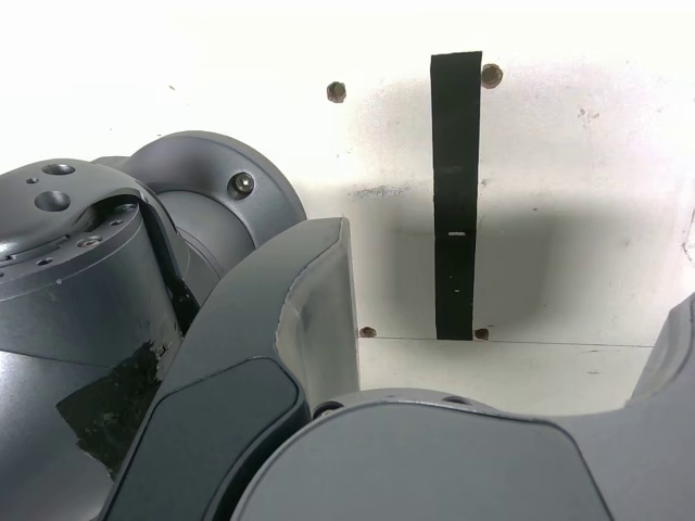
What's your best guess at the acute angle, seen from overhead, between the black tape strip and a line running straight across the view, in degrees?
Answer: 83 degrees
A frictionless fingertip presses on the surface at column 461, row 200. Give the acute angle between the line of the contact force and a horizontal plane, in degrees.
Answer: 90 degrees
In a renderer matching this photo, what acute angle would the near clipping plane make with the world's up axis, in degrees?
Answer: 58 degrees
